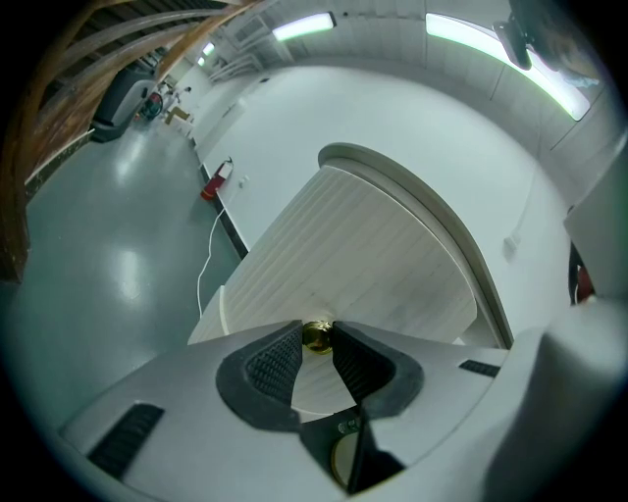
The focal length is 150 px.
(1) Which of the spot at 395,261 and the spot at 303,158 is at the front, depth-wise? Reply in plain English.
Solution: The spot at 395,261 is closer to the camera.
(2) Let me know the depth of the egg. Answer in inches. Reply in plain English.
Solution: The camera can't see the egg from here.
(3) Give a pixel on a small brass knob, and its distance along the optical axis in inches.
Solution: 316,335, 4 inches
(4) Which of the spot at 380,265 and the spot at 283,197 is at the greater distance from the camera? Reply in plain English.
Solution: Farther: the spot at 283,197
